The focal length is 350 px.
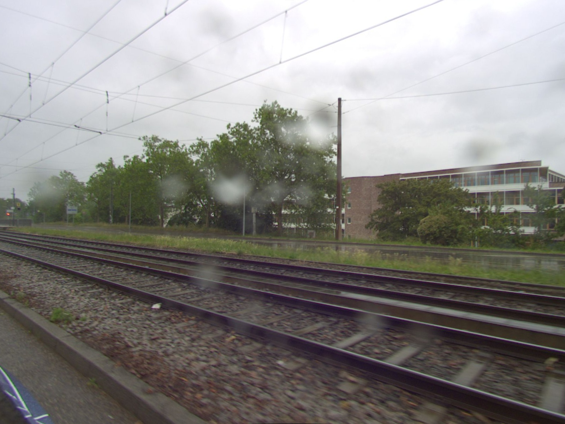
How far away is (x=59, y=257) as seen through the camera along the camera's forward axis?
14.1 m

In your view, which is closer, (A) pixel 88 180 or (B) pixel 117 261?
(B) pixel 117 261

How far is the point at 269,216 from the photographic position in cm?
4626

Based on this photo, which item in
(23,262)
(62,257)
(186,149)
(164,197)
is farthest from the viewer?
(164,197)

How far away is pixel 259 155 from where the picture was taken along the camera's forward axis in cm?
3643

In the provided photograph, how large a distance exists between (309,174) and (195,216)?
995 inches

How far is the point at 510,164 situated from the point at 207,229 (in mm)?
61323

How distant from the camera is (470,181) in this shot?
248 feet

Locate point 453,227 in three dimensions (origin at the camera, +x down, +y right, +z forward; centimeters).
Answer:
(105, 1174, 2387)

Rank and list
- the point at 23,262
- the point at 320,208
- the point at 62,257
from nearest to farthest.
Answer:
the point at 23,262 → the point at 62,257 → the point at 320,208

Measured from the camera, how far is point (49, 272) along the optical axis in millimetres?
9719

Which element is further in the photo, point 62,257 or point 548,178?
point 548,178

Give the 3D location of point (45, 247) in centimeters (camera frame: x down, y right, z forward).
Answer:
(173, -1200, 1820)

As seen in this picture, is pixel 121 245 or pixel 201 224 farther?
pixel 201 224

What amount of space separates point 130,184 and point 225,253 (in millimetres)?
42645

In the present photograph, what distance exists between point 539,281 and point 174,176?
130 feet

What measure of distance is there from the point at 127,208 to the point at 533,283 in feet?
208

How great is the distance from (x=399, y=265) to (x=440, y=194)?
27.1 meters

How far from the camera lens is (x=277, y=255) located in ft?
41.6

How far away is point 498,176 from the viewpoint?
71.1m

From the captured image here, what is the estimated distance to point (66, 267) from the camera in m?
10.9

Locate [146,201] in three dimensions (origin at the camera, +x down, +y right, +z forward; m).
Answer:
(-1.53, -21.04, 54.91)

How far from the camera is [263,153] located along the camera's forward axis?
120 feet
